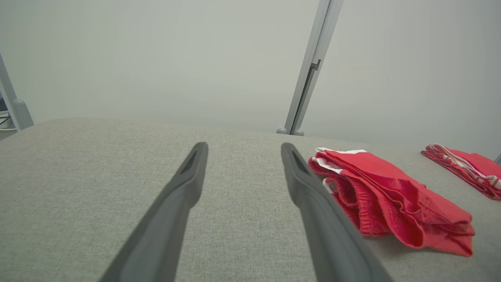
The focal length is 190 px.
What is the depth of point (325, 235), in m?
0.061
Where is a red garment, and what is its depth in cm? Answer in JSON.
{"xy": [390, 205], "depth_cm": 20.2}
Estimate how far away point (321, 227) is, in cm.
6.3
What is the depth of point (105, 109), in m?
0.683
